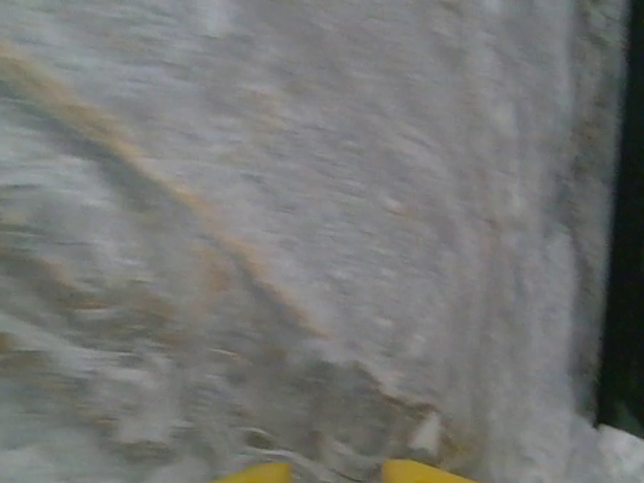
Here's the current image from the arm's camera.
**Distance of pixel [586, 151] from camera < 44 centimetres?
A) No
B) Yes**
B)

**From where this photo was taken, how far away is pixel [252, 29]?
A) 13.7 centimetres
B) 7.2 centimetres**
A)

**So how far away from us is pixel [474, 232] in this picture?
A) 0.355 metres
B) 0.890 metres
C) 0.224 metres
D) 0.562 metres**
C)

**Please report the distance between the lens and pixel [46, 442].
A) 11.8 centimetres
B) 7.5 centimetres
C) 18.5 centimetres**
A)

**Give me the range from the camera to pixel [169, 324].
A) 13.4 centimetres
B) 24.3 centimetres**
A)

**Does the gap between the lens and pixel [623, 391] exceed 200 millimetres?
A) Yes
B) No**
A)

